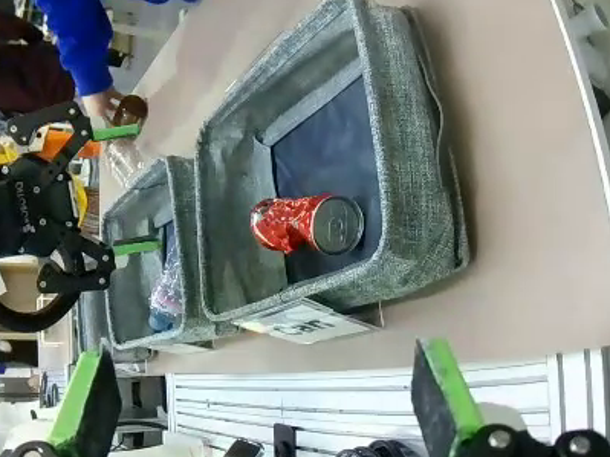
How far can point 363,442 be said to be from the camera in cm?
66.7

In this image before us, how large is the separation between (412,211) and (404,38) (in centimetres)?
12.9

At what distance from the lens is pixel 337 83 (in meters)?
0.508

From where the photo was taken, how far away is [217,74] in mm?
762

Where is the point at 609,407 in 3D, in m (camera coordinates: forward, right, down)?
(0.391, 0.250, 0.145)

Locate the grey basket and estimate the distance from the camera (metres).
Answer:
[416,158], 0.364 metres

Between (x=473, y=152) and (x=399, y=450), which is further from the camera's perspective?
(x=399, y=450)

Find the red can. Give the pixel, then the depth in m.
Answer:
(305,223), 0.489 m

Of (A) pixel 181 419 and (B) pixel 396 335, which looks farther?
(A) pixel 181 419

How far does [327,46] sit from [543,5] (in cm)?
19.2

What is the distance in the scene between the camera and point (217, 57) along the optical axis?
765mm

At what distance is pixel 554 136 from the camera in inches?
13.09

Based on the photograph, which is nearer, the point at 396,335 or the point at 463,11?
the point at 463,11

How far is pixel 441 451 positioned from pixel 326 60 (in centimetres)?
41.9

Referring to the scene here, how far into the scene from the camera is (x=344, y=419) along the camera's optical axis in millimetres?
700

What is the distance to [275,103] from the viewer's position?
22.16 inches

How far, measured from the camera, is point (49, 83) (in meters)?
2.265

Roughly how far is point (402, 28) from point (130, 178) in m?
0.821

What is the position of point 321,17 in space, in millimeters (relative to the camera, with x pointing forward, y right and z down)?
(425, 16, -169)
